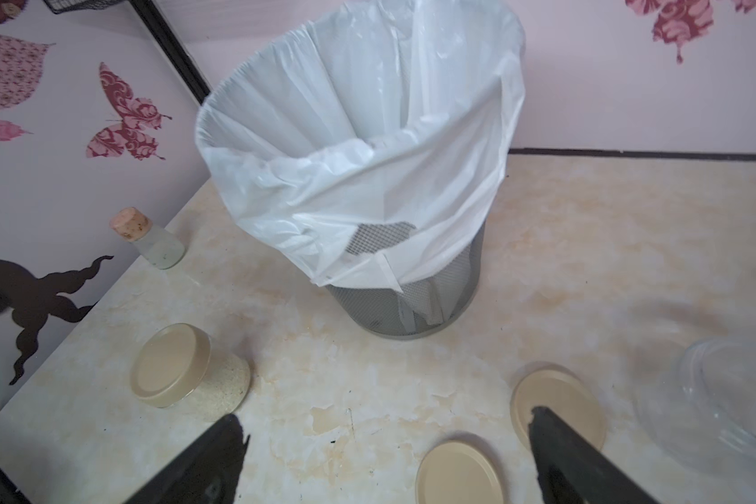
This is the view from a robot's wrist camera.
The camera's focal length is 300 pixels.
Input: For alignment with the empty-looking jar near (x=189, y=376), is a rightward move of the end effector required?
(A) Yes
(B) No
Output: (B)
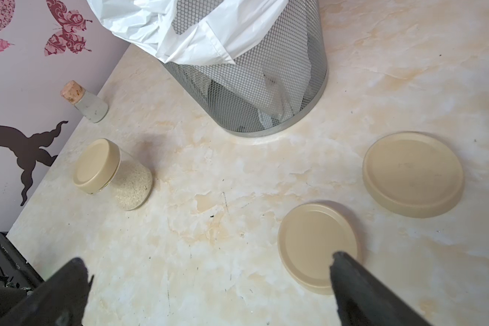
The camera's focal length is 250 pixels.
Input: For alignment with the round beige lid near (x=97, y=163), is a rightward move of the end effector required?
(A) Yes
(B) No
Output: (B)
